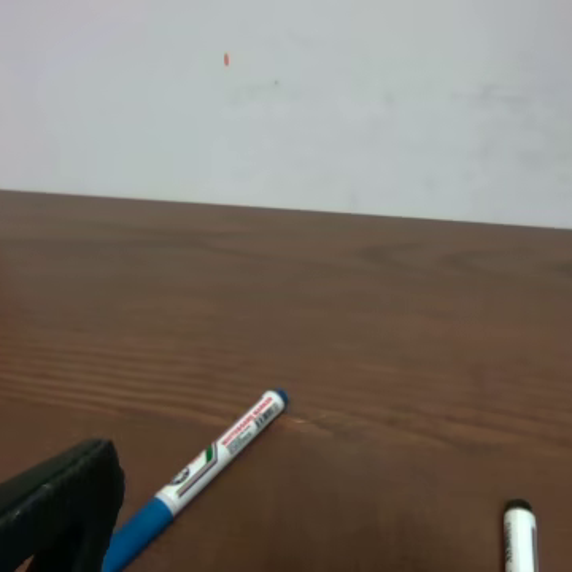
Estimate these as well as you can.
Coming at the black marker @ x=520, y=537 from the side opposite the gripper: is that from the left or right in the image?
right
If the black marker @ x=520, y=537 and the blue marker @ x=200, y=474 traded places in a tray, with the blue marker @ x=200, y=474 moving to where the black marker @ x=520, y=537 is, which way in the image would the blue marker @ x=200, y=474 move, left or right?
right
